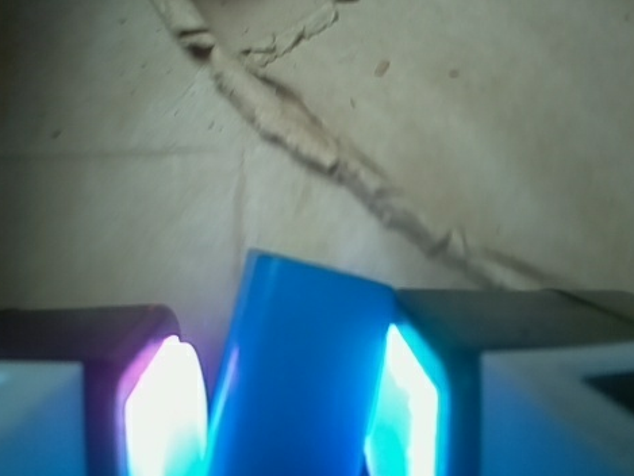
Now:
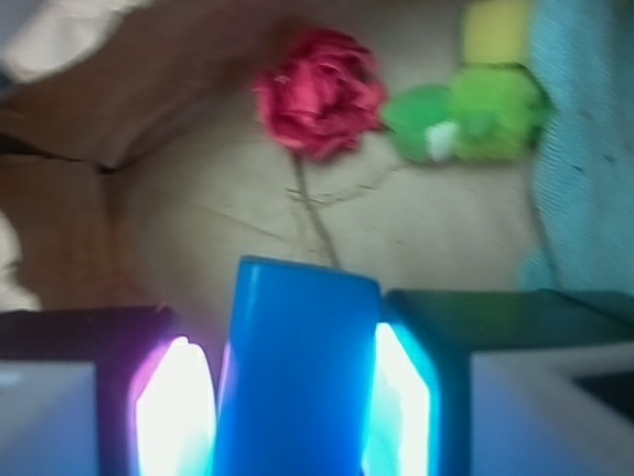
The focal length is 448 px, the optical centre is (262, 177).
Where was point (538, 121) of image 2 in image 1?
out of view
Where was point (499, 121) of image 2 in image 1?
out of view
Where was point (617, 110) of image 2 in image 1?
out of view
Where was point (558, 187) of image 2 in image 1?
out of view
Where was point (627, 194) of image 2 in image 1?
out of view
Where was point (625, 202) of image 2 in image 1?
out of view
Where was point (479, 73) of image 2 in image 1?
out of view
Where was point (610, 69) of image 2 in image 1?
out of view
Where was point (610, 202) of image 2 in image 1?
out of view
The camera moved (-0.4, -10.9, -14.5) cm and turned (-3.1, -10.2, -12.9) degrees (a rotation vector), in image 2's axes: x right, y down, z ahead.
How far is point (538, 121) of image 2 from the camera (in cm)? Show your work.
Same point in image 1: out of view, so can't triangulate
Depth ≈ 16.5 cm
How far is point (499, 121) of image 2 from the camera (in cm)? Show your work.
Same point in image 1: out of view, so can't triangulate
Depth ≈ 16.8 cm
